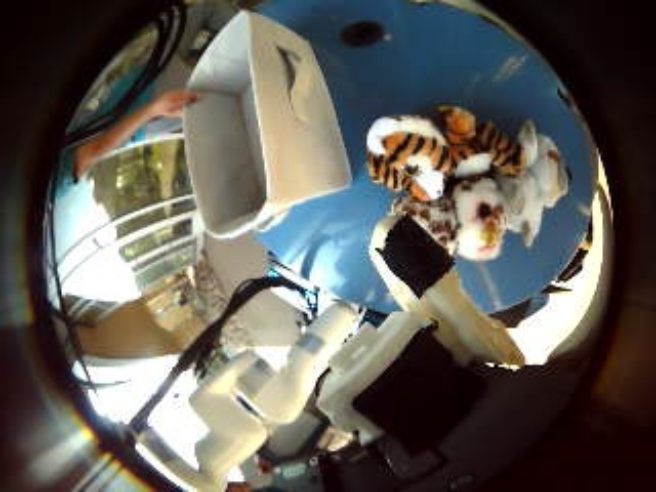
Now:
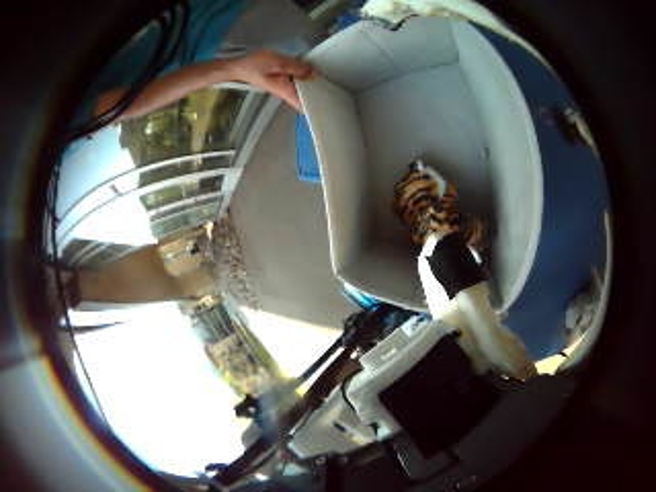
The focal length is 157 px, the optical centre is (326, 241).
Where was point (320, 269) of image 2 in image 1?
hidden
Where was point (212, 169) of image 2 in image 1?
[181, 213]
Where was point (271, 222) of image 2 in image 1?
[242, 254]
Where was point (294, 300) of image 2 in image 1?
[281, 327]
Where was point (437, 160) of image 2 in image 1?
moved
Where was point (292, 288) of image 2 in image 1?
[275, 314]
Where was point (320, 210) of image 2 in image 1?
hidden
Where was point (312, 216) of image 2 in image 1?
hidden
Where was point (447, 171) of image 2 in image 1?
moved
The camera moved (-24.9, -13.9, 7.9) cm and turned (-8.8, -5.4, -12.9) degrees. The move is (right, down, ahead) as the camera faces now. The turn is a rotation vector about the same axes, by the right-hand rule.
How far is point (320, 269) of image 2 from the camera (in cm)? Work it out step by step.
Match in image 1: hidden, so can't triangulate
Depth ~ 188.0 cm
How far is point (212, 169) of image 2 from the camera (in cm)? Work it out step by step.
Match in image 1: (181, 213)
Lens distortion: too large to triangulate
Depth ~ 214.7 cm
